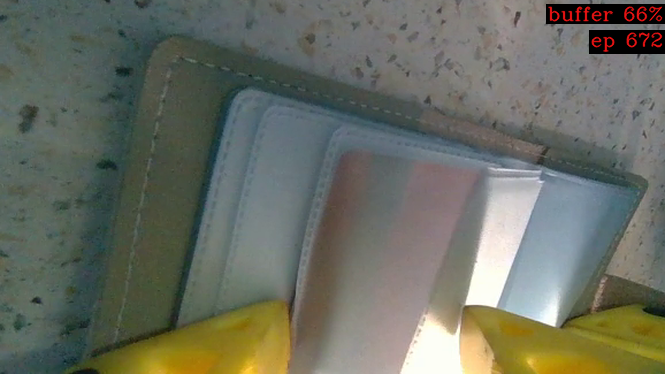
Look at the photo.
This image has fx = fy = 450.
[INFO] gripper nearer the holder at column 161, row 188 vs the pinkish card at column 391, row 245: pinkish card
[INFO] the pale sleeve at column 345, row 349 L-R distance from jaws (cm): 0.7 to the left
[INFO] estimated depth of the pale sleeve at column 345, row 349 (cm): 10.8
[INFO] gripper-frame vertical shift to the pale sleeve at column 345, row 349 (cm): 1.6 down
